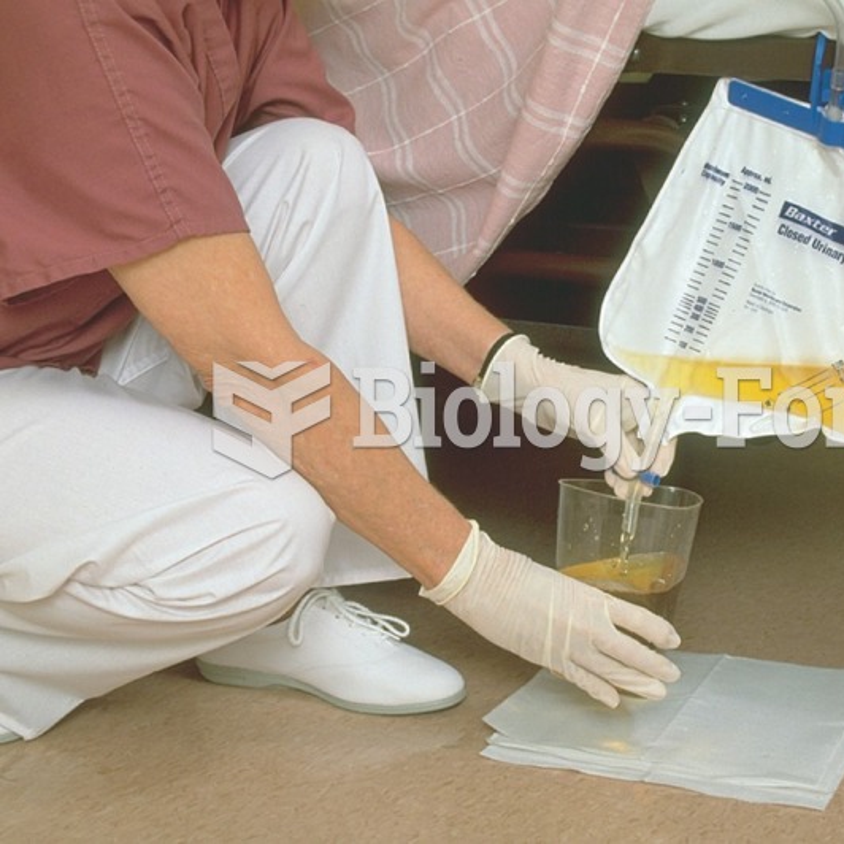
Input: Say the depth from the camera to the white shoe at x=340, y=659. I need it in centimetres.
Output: 176.5 centimetres
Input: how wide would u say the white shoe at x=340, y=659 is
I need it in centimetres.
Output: 8.7 centimetres
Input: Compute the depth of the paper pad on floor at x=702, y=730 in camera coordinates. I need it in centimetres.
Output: 169.7 centimetres
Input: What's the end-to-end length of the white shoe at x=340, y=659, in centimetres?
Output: 22.1 centimetres
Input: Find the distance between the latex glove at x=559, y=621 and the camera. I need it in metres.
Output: 1.640 metres
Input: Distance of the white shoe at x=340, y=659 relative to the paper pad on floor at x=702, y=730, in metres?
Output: 0.317 metres
